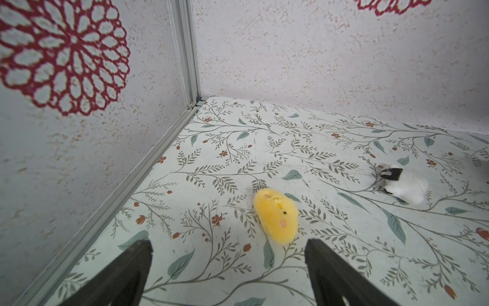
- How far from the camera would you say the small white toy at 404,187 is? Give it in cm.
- 22.0 cm
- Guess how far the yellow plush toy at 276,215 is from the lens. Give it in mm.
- 189 mm
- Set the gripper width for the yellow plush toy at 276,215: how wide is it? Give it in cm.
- 4.5 cm
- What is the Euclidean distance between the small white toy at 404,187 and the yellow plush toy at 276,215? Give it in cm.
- 17.8 cm
